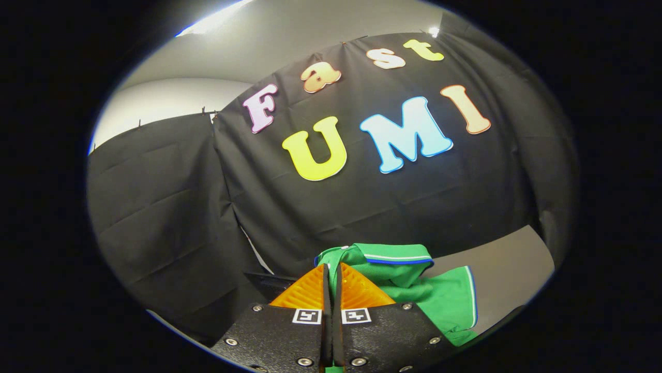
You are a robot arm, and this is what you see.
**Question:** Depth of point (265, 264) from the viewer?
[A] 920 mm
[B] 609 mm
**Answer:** [A]

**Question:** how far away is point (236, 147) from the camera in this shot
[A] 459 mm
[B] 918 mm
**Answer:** [B]

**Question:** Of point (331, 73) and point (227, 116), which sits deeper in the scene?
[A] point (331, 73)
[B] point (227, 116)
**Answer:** [B]

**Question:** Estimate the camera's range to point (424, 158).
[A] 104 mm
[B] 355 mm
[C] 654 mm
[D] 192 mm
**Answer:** [C]

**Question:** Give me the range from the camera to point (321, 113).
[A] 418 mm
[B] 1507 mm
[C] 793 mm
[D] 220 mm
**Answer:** [C]

